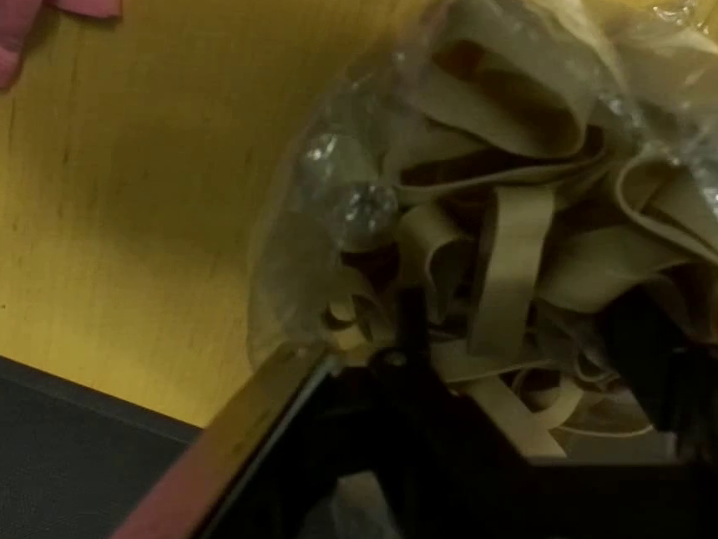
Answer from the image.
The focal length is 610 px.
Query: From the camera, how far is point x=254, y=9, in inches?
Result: 11.4 inches
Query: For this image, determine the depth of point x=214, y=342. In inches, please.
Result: 15.3 inches
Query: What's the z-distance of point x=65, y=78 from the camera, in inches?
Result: 12.8 inches
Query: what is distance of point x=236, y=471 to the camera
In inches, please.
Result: 3.6 inches
